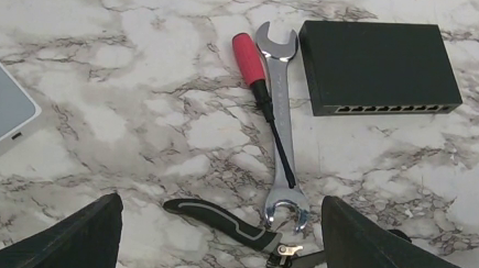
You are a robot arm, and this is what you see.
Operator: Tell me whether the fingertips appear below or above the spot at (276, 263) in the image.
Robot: above
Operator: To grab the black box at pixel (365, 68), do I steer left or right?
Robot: right
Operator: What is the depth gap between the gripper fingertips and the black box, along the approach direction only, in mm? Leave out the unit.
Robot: 265
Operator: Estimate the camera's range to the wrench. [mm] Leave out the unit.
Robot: 448
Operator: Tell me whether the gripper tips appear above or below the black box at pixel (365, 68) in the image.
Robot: below
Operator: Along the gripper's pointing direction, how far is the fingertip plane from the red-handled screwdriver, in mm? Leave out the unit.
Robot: 268
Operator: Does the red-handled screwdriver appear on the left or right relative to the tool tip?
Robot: right
